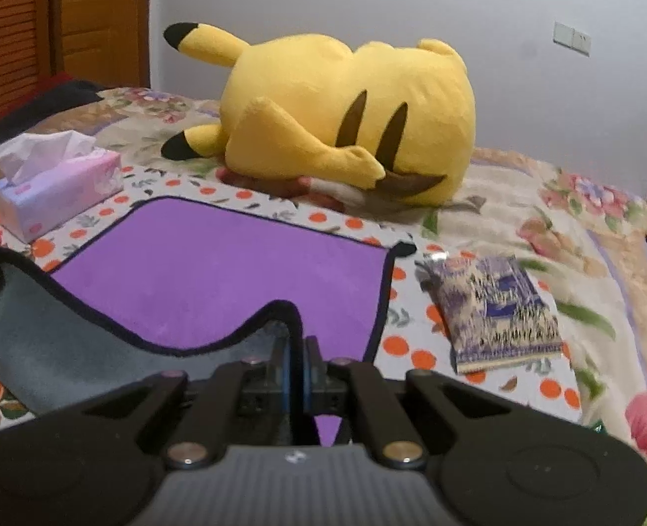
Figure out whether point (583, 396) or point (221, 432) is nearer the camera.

Of point (221, 432) and point (583, 396), the one in front from the camera's view is point (221, 432).

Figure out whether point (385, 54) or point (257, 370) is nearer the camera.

Of point (257, 370) and point (385, 54), the one in front from the camera's view is point (257, 370).

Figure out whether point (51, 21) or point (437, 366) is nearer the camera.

Of point (437, 366) and point (51, 21), the one in front from the camera's view is point (437, 366).

